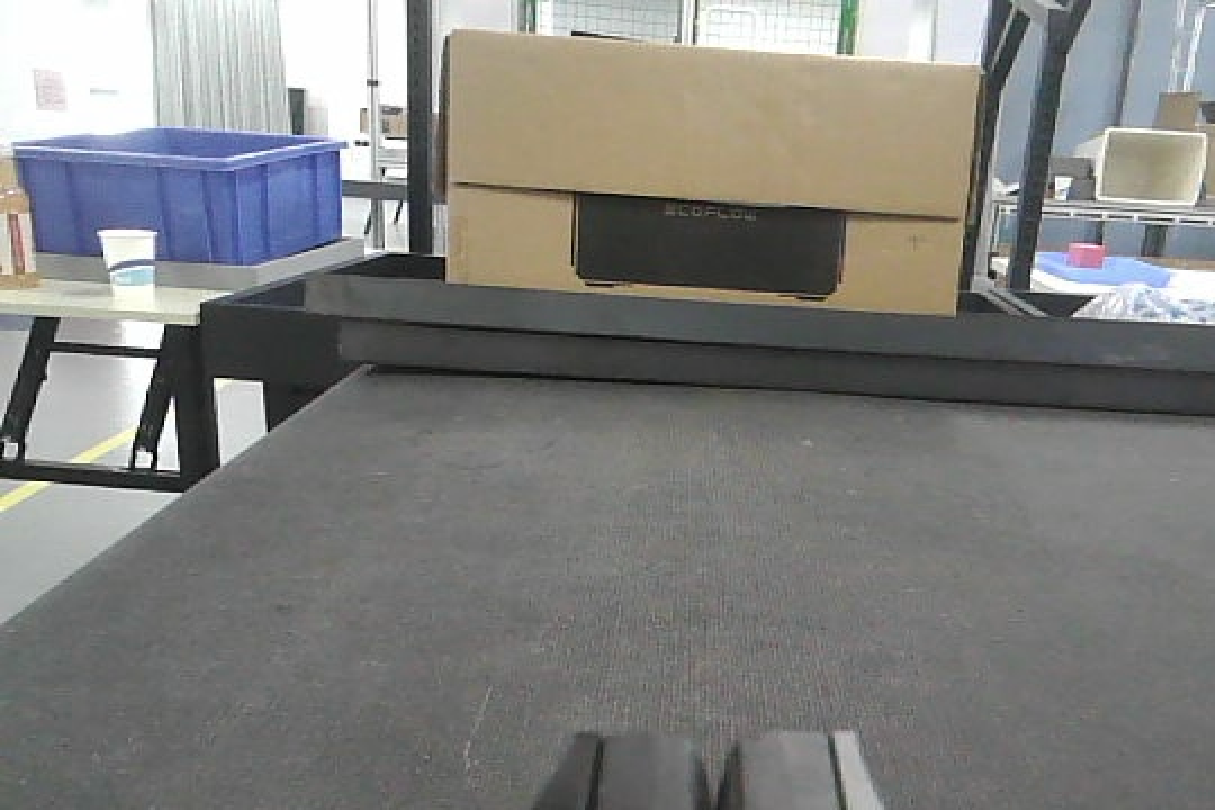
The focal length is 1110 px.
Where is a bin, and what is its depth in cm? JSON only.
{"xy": [181, 190], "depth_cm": 142.8}
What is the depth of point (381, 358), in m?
0.956
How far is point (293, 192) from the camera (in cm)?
159.4
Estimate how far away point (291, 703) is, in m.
0.445
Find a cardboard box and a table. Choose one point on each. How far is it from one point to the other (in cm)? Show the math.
Cardboard box: pixel (709, 167), depth ≈ 93.9 cm
Table: pixel (676, 541), depth ≈ 62.3 cm
Gap across the image ≈ 30.2 cm
Depth gap = 93.9 - 62.3 = 31.6 cm
Straight-line distance = √(gap across the image² + depth gap²) = √(30.2² + 31.6²) = 43.7 cm
